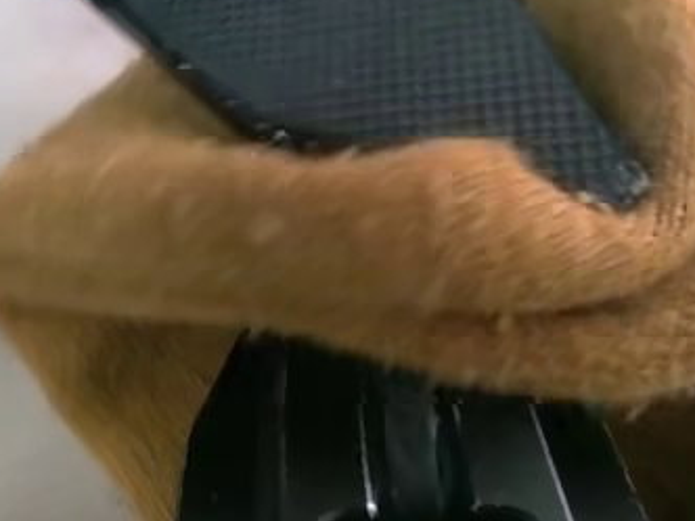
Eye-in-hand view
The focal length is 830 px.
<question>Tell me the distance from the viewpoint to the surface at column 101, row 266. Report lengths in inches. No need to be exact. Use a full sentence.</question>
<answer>The surface at column 101, row 266 sits 3 in from the camera.</answer>
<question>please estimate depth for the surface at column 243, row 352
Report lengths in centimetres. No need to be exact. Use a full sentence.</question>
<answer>The surface at column 243, row 352 has a depth from the camera of 7 cm.</answer>
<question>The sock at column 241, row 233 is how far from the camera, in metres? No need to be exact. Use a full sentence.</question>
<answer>Relative to the camera, the sock at column 241, row 233 sits at a depth of 0.06 m.</answer>
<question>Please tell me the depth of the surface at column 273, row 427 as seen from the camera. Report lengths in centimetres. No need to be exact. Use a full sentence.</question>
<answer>The range from the camera to the surface at column 273, row 427 is 6 cm.</answer>
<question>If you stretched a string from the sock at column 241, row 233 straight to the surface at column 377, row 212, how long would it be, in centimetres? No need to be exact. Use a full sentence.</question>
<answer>The direct distance between the sock at column 241, row 233 and the surface at column 377, row 212 works out to 1 cm.</answer>
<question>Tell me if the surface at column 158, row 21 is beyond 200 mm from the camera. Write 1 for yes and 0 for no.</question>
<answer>0</answer>
